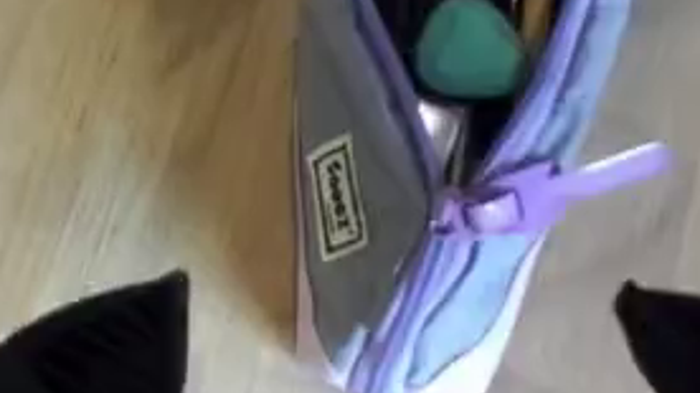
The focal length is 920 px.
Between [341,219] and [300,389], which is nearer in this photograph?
[341,219]

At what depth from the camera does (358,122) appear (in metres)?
0.310

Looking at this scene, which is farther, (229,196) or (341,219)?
(229,196)

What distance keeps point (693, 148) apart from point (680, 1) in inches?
2.51

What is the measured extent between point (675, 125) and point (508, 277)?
123 millimetres

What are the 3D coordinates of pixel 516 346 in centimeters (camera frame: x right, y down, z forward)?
(6.1, 5.7, 35.9)

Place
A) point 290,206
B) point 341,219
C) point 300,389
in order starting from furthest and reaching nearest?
point 290,206 → point 300,389 → point 341,219

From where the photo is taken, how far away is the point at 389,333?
0.304 meters

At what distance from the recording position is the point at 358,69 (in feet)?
1.007

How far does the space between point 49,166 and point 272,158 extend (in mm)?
93

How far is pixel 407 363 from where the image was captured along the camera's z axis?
0.316 metres

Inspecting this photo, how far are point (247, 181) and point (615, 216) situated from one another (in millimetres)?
142

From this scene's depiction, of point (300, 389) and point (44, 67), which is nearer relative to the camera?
point (300, 389)

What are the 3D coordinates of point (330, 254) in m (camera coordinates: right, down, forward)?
(-0.007, 0.020, 0.321)

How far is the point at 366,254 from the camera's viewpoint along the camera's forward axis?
30.7 cm

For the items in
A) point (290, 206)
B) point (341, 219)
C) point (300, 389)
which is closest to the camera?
point (341, 219)

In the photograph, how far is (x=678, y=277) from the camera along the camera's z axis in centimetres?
37.1

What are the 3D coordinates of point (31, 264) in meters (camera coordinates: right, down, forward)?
(-0.128, 0.027, 0.358)

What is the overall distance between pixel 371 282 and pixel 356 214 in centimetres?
2.4

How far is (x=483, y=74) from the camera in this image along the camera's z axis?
1.013ft

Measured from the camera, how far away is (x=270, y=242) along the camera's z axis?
1.204ft

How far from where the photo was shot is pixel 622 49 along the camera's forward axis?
40.1cm

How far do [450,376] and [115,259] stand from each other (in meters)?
0.137
